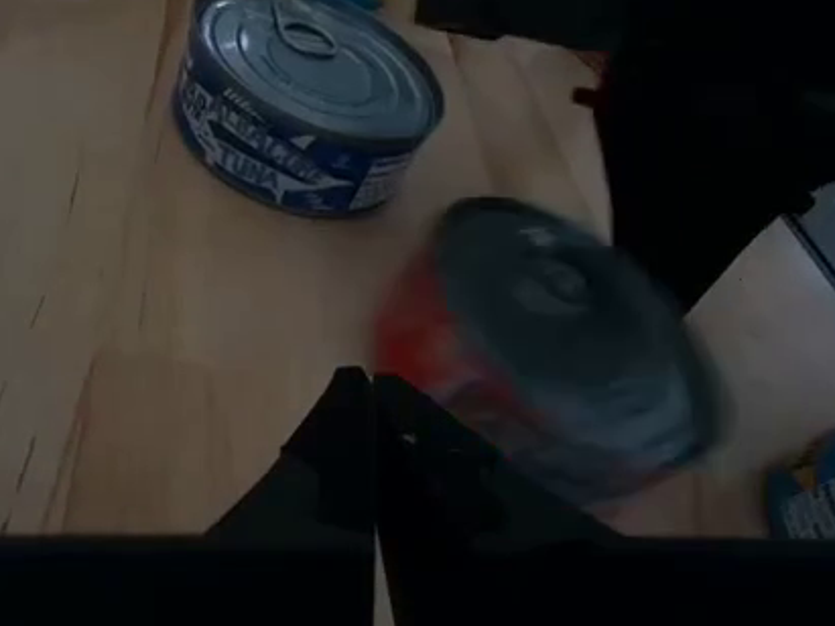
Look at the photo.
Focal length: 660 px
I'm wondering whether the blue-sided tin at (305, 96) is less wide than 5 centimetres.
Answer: nope
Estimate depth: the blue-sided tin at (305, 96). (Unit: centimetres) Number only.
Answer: 19
